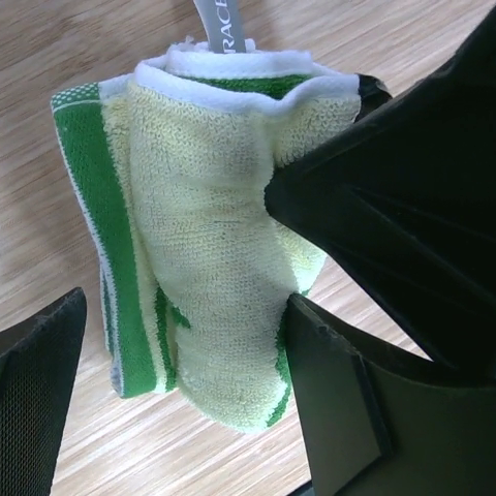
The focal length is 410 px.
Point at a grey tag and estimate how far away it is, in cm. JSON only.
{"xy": [219, 14], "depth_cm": 11.9}
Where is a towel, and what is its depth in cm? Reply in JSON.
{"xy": [173, 145], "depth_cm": 11.1}
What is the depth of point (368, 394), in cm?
8.0
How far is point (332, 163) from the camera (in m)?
0.10
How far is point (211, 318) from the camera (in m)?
0.13
